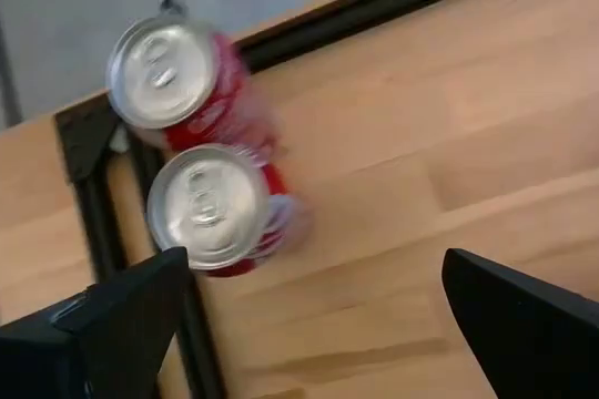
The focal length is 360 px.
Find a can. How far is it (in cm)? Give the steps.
Location: (225, 211)
Endpoints: (183, 151), (257, 265)
Apparent size = sqrt((257 - 183)**2 + (265 - 151)**2) = 136 px
True size ~ 5.9 cm
Depth = focal length * true size / apparent size = 360 * 5.9 / 136 = 15.6 cm
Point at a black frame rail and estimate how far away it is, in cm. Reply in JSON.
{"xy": [89, 122], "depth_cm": 28.2}
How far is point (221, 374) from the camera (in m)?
0.27
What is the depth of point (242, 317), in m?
0.27
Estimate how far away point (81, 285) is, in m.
0.29
